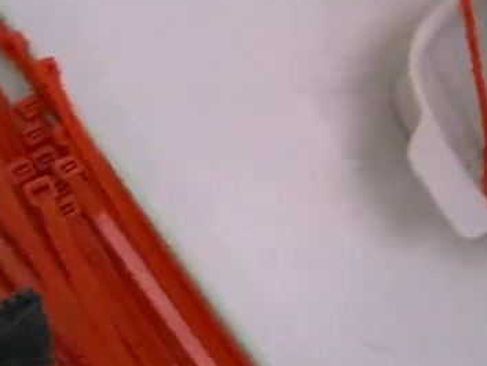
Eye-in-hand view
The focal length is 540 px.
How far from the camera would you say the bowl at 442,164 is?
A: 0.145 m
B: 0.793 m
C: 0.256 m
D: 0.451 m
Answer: C
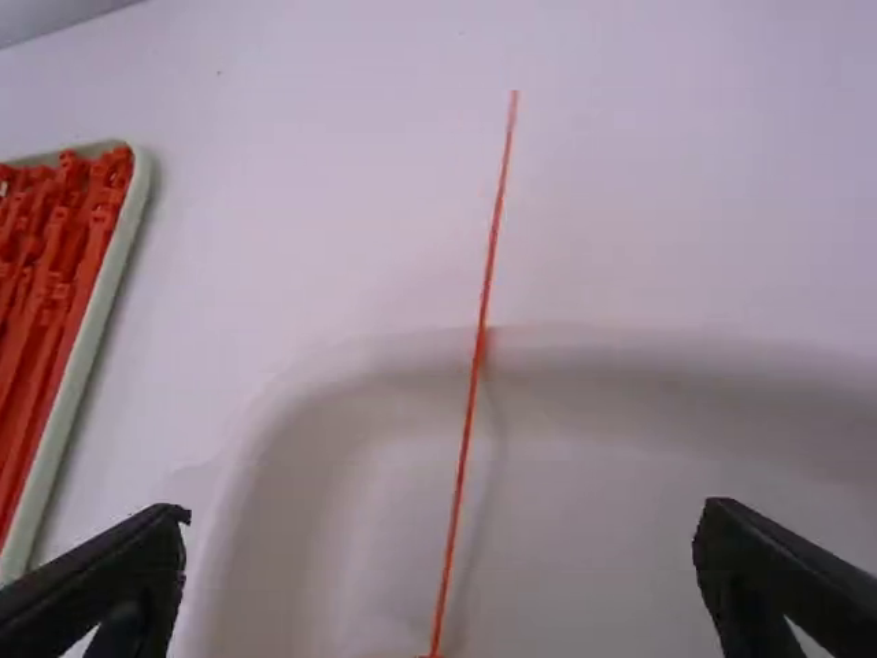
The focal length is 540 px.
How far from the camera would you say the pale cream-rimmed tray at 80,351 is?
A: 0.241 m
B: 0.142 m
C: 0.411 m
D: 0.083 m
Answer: A
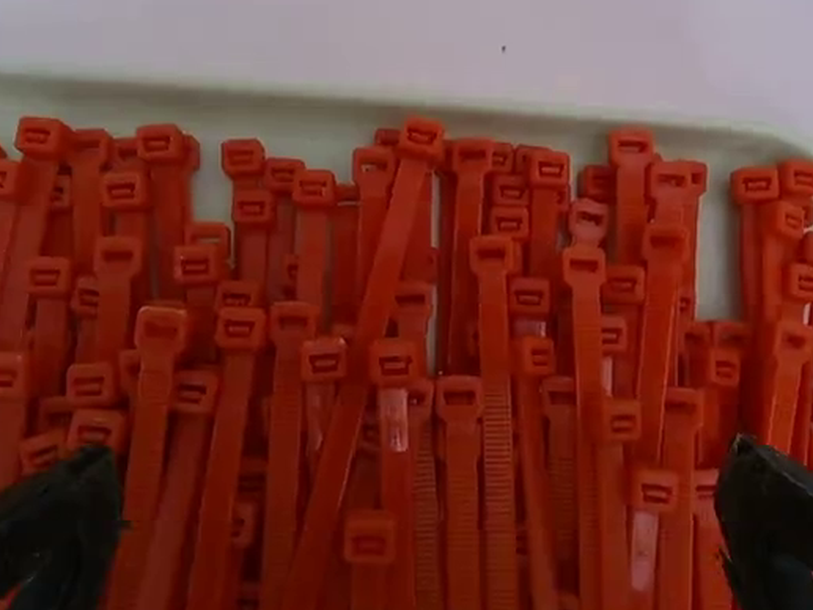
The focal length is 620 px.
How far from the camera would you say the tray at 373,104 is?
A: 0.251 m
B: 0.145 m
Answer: B
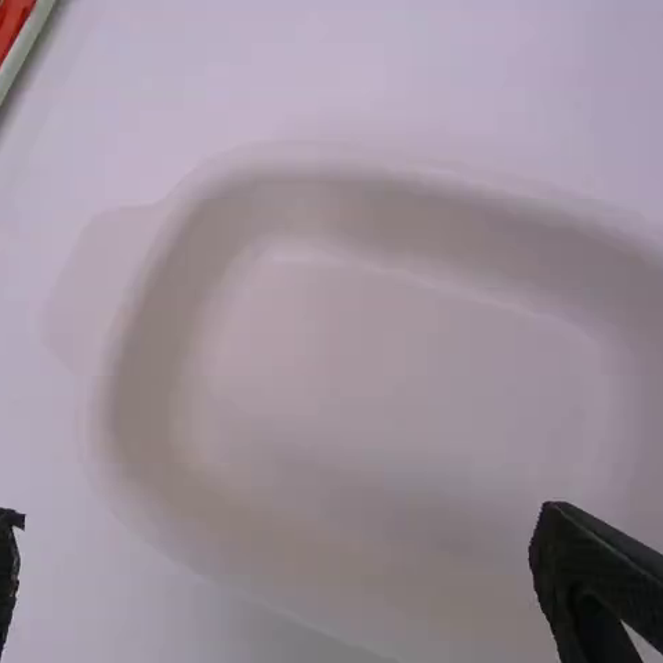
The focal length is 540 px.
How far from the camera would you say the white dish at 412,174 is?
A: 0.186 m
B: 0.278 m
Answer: A
